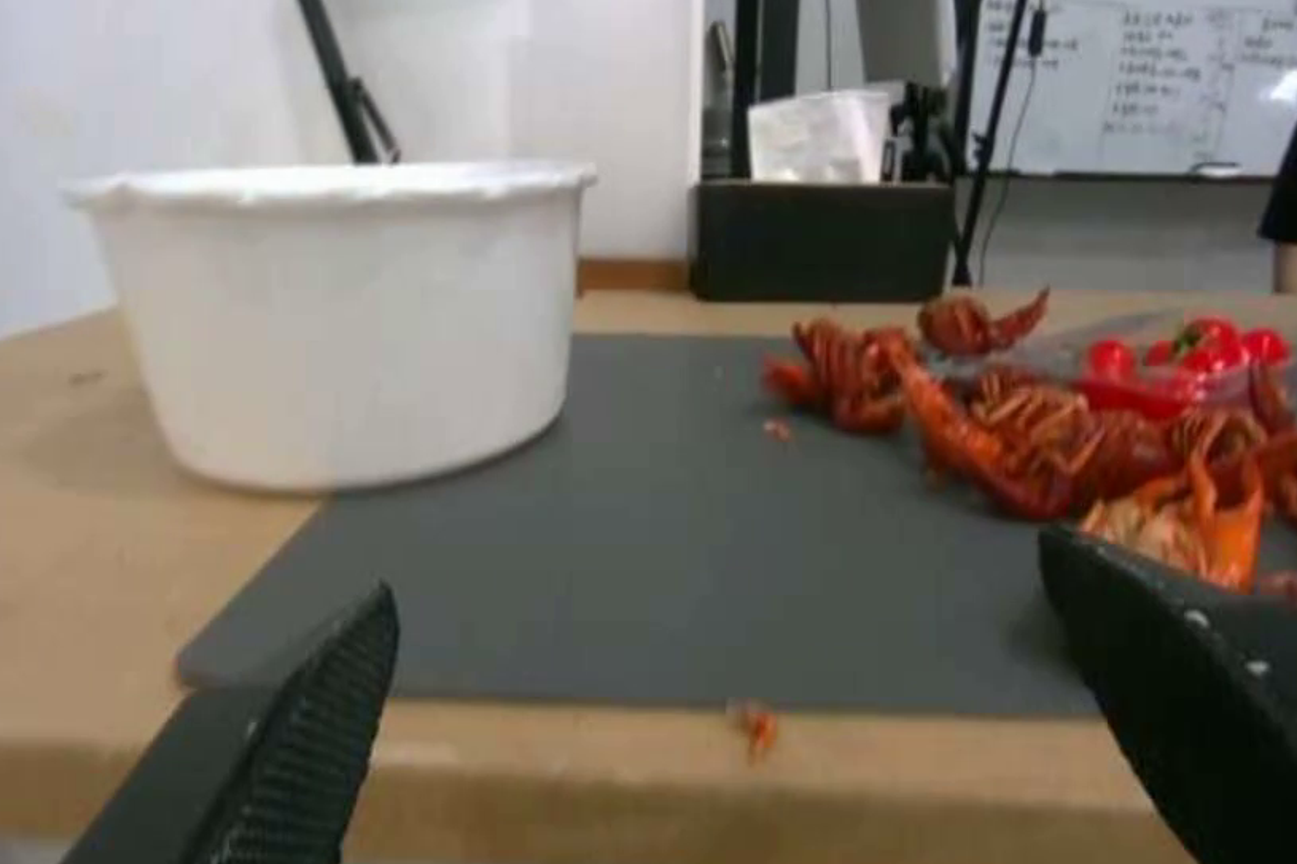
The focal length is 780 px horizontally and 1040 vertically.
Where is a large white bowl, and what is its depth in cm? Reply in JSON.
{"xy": [347, 314], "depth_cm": 28.6}
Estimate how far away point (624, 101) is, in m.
0.713
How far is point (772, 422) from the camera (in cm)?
39.8
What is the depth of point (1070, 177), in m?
2.427
